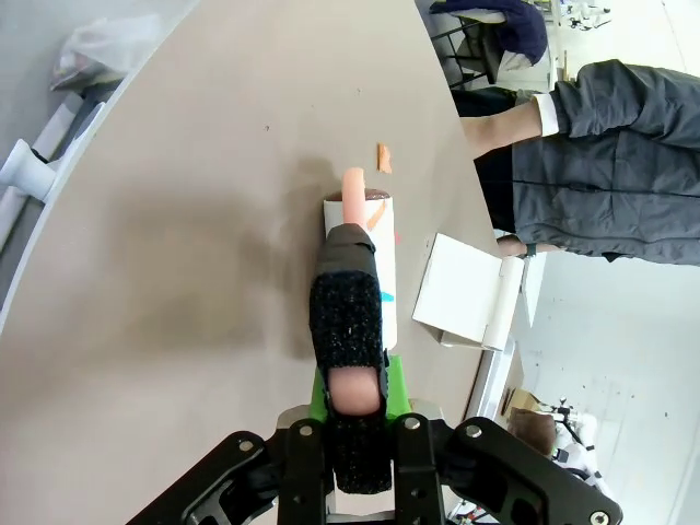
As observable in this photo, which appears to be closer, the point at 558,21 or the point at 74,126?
the point at 74,126

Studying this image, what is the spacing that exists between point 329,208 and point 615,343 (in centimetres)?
405.4

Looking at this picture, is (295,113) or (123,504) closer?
(123,504)

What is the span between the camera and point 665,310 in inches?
120.02

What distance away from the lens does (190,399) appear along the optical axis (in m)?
0.18

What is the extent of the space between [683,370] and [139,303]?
428.1cm

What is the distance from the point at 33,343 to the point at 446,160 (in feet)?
1.34

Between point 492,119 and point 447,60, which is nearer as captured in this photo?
point 492,119

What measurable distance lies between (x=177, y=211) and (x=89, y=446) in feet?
0.38

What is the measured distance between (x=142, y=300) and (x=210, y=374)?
0.195 feet

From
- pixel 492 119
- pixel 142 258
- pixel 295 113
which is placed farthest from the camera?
pixel 492 119

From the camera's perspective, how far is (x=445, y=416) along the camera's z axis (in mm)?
618

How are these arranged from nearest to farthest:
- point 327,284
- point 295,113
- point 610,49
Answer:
1. point 327,284
2. point 295,113
3. point 610,49

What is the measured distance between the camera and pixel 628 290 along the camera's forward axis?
324.7 cm

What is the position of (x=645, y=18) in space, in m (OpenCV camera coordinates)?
(1.675, -1.541, 1.460)

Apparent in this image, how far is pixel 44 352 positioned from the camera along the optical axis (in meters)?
0.12

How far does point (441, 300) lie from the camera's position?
41.8 centimetres

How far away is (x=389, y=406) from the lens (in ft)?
0.37

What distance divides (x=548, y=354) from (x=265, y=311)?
158.71 inches

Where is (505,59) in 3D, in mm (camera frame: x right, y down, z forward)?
(914, -1380, 2060)

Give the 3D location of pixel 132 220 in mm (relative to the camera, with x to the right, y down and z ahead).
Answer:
(-93, -26, 144)

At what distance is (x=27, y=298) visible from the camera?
0.358 feet

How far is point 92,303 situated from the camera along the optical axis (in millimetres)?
134
